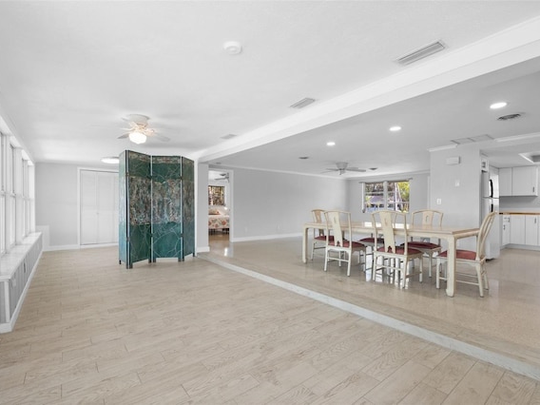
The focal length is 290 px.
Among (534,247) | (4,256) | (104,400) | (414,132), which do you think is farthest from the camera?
(534,247)

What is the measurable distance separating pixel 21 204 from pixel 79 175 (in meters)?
2.55

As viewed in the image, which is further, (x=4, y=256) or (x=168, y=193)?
(x=168, y=193)

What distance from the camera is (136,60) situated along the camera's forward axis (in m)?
2.43

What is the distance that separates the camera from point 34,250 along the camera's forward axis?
5173mm

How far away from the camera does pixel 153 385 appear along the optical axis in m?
1.88

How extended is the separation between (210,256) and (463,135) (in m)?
5.09

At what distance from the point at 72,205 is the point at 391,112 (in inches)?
314

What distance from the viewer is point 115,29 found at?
2009mm

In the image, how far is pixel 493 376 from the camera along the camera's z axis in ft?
6.67

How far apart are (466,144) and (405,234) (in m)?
2.74

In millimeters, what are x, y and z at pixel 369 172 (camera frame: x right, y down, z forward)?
(3338, -1006, 9885)

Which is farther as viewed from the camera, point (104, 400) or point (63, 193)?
point (63, 193)

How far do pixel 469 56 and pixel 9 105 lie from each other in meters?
4.72

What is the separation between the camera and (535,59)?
195 centimetres

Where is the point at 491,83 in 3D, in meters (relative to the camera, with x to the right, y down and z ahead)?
(1.73, -0.94, 2.31)

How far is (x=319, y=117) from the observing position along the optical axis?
11.4 feet

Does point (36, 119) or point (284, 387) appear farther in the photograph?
point (36, 119)

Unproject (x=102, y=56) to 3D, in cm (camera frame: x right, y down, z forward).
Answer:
(-136, -118, 236)

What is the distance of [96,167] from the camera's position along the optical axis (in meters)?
7.91

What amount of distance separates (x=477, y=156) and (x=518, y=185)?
3349 mm

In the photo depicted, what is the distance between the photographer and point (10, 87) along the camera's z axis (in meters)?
2.94

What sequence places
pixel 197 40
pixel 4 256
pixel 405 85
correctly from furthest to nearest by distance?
pixel 4 256 > pixel 405 85 > pixel 197 40
